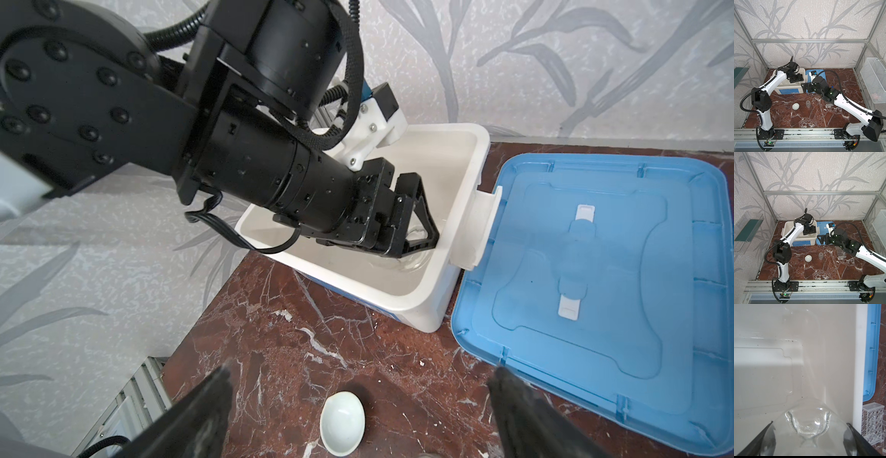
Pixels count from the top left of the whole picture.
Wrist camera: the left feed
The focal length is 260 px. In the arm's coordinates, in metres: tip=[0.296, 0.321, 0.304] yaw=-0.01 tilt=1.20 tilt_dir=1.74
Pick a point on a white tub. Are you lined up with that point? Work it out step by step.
White tub: pixel (397, 309)
Where the gripper would land if lowered straight down: (459, 431)
Gap right in the image ≈ -0.014 m
Gap up in the image ≈ 0.075 m
Image right, in the arm's axes = (cos(yaw), sin(yaw)) = (cos(-0.01), sin(-0.01)) = (1.000, -0.010)
Image up, in the arm's axes = (-sin(yaw), cos(yaw)) = (0.010, 1.000)
Move = gap right × image right + gap up × image up = -0.014 × (1.000, -0.010) + 0.075 × (0.010, 1.000) = (-0.013, 0.075) m
Target = tip + move = (0.296, 0.321) + (-0.013, 0.075) = (0.283, 0.396) m
Distance to move = √((-0.013)² + 0.075²) = 0.076 m
Lined up (within 0.02 m)? 0.076 ≥ 0.02, so no
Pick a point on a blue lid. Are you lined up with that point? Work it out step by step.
Blue lid: pixel (596, 257)
Where the gripper would land if lowered straight down: (459, 431)
Gap right in the image ≈ 0.212 m
Gap up in the image ≈ 0.163 m
Image right, in the arm's axes = (cos(yaw), sin(yaw)) = (cos(-0.01), sin(-0.01)) = (1.000, -0.010)
Image up, in the arm's axes = (-sin(yaw), cos(yaw)) = (0.010, 1.000)
Move = gap right × image right + gap up × image up = 0.212 × (1.000, -0.010) + 0.163 × (0.010, 1.000) = (0.214, 0.161) m
Target = tip + move = (0.296, 0.321) + (0.214, 0.161) = (0.510, 0.482) m
Distance to move = √(0.214² + 0.161²) = 0.268 m
Lined up (within 0.02 m)? 0.268 ≥ 0.02, so no
